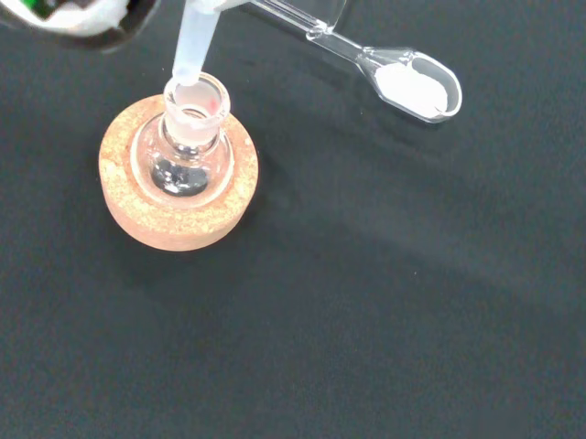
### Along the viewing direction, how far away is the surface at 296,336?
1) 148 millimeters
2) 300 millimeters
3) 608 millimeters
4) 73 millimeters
2

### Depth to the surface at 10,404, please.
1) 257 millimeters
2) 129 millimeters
1

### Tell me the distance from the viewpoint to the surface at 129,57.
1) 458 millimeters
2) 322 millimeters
2

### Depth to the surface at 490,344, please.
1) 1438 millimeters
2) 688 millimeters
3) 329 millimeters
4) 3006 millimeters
3

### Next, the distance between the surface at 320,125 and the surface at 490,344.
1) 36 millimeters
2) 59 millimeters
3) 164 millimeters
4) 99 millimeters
3

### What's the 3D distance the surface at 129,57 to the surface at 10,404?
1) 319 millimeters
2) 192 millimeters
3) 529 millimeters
2

